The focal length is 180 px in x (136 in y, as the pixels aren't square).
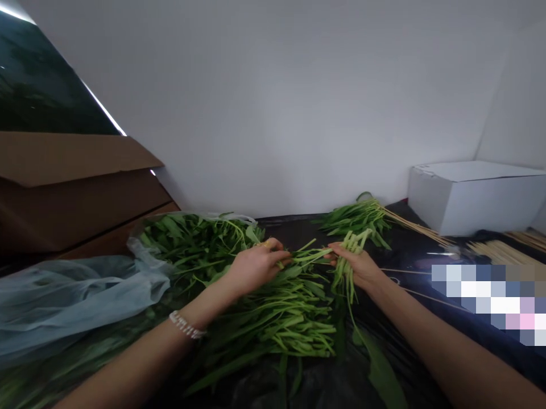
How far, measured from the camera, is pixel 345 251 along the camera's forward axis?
1.091 feet

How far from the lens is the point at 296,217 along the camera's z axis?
0.77 meters

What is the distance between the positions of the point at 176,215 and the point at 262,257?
38.8 centimetres

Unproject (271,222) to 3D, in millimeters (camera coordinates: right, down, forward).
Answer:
(2, 104, 786)

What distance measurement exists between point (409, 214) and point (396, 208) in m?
0.06

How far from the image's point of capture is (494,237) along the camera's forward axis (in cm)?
35.7

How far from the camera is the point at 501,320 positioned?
22.7 centimetres

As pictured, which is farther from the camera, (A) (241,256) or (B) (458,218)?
(B) (458,218)

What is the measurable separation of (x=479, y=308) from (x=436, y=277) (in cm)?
7.8

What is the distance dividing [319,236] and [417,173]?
0.41m

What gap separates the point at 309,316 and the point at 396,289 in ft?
0.55

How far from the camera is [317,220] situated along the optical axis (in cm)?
69.9

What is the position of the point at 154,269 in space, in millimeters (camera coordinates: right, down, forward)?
(-259, 195, 442)

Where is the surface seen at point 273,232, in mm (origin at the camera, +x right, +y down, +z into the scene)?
(7, 145, 706)

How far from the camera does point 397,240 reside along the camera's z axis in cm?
45.2

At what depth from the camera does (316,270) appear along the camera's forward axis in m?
0.42

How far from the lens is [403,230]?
0.48 meters

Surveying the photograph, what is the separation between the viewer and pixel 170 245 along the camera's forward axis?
1.632ft

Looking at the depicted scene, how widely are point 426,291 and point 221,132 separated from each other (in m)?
1.55
